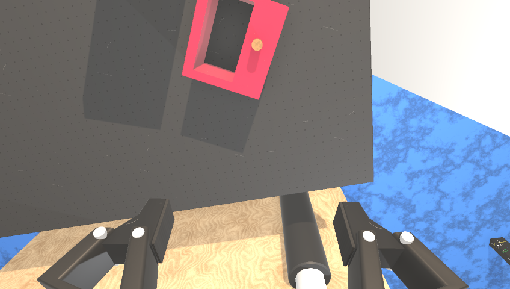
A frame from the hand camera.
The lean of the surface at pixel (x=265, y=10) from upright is 90°.
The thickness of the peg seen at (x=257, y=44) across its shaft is 1.3 centimetres.
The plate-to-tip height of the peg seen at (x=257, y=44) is 1.9 centimetres.
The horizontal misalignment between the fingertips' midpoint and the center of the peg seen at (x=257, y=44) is 5.8 centimetres.
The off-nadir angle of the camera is 24°.
